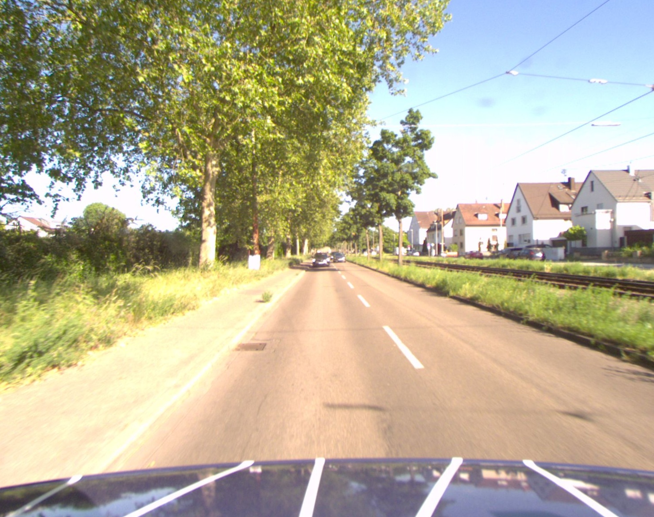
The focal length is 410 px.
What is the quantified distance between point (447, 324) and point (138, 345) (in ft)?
22.2

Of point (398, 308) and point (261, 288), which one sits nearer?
point (398, 308)

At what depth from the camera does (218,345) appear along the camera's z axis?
711 centimetres

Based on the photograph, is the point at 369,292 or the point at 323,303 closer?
the point at 323,303

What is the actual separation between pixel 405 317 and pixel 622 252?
108ft

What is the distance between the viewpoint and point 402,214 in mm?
28410

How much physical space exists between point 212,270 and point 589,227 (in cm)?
4393

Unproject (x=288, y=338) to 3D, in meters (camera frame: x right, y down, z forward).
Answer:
(-0.77, 1.58, 7.94)

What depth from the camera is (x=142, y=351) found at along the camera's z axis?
261 inches

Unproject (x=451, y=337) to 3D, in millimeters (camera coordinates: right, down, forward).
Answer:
(2524, 1612, 8364)

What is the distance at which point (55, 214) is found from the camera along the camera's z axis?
12.8 m

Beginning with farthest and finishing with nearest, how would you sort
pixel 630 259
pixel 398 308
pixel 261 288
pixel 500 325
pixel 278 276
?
pixel 630 259, pixel 278 276, pixel 261 288, pixel 398 308, pixel 500 325

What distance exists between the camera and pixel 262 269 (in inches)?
909

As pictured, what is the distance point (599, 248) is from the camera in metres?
43.2

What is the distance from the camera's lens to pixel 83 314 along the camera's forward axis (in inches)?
274

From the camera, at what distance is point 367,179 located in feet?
110

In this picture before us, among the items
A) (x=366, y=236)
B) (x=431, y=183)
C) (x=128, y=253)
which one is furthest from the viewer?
(x=366, y=236)

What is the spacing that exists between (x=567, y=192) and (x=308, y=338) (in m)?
67.3

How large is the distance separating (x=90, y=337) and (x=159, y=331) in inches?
99.0

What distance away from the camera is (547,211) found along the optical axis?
60.2 m

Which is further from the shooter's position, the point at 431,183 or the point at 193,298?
the point at 431,183

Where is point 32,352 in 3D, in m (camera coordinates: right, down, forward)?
(-3.27, 1.04, 4.43)

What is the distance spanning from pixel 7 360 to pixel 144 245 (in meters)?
19.8
